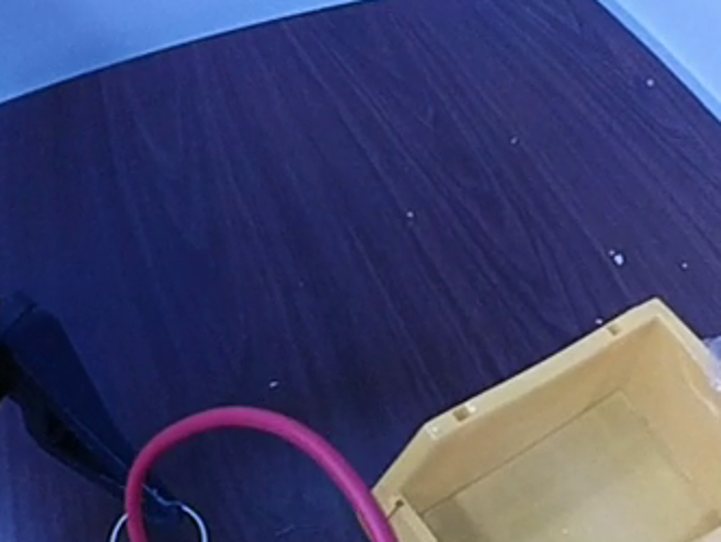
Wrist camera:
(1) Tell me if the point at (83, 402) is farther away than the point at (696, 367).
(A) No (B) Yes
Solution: A
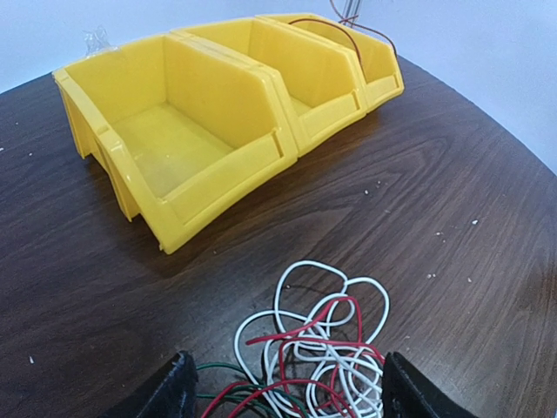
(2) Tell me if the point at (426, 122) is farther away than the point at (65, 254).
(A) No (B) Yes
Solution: B
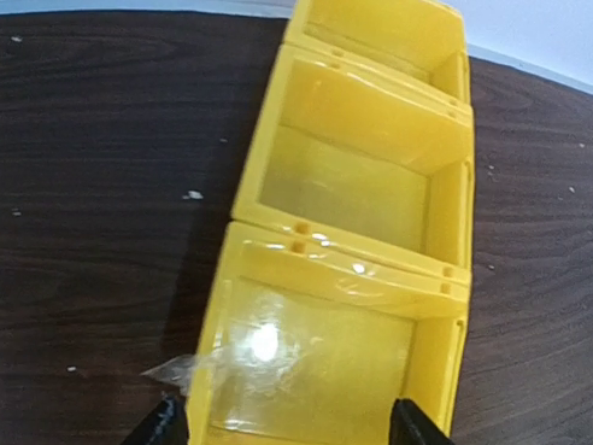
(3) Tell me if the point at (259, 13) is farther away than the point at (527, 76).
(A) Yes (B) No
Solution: B
